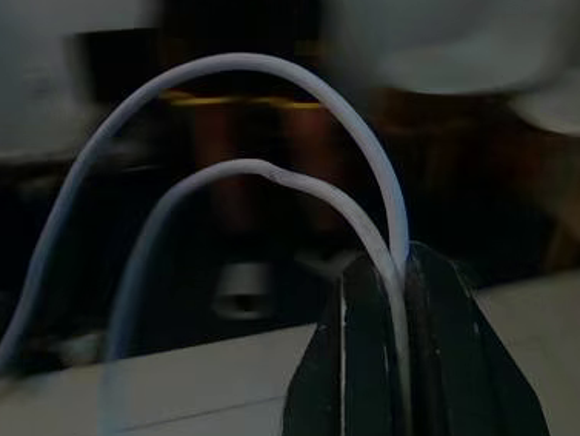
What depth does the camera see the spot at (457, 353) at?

7.6cm.

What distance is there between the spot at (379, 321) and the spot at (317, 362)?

1.0cm.

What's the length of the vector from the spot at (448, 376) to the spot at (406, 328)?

1.3cm.

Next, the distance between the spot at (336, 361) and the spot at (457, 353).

1.5cm.

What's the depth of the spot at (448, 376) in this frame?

7.3cm.

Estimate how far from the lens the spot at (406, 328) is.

8.5cm.

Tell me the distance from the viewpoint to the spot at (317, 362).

8.0cm.

